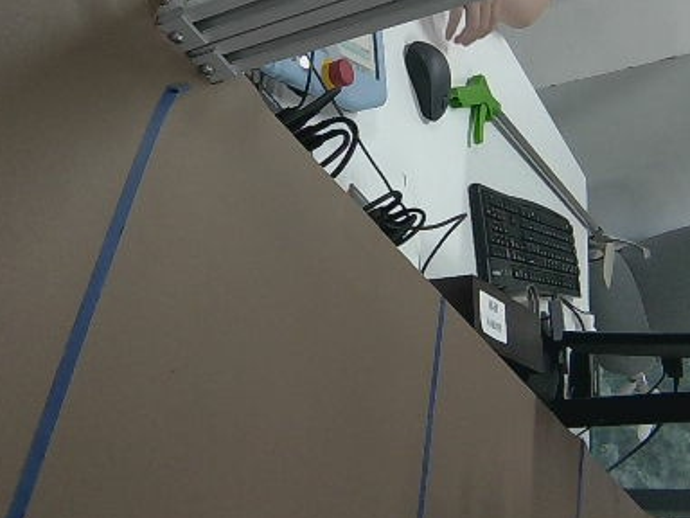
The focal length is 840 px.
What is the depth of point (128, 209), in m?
0.480
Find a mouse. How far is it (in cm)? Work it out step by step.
Location: (430, 72)
Edges: (419, 41), (442, 113)
Size in pixels = √((442 − 419)² + (113 − 41)²) = 76 px
Physical size ≈ 10.1 cm
Depth = focal length × physical size ÷ size in pixels = 840 × 10.1 ÷ 76 = 111.6 cm
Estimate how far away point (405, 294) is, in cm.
74.6
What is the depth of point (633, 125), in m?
2.443
